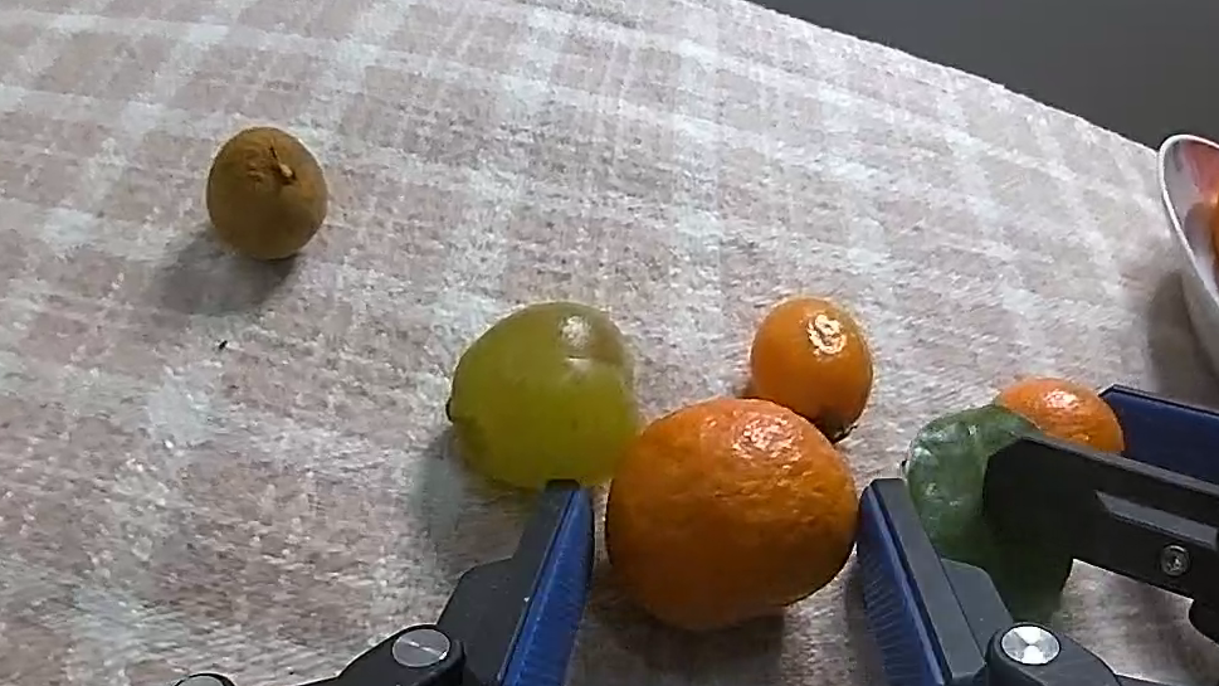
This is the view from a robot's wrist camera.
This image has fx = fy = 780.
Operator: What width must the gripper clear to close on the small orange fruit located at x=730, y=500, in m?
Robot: 0.038 meters or so.
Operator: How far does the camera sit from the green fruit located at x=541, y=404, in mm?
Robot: Somewhere near 119 millimeters.
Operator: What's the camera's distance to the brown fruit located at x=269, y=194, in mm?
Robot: About 128 millimeters from the camera.
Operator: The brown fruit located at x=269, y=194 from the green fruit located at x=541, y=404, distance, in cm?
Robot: They're about 6.9 centimeters apart.
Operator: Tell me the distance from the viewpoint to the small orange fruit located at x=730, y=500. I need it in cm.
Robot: It's roughly 10.5 centimeters from the lens.
